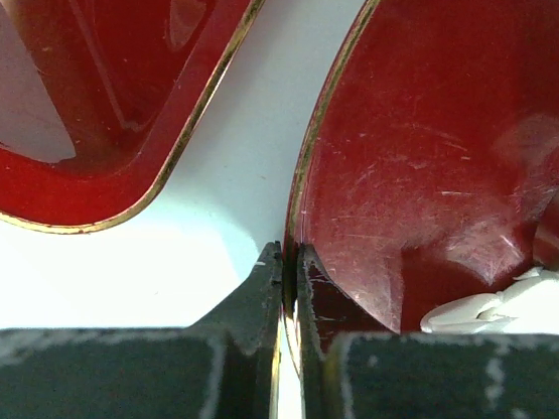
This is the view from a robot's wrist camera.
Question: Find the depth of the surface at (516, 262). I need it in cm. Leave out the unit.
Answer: 16.4

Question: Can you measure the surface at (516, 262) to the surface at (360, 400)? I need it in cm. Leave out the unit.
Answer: 15.7

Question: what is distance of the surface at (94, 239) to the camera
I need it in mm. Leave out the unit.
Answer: 145

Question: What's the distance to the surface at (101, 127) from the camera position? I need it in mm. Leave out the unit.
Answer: 128

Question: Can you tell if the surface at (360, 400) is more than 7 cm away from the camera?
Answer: No.

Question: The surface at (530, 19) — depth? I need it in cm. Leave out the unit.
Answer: 12.3

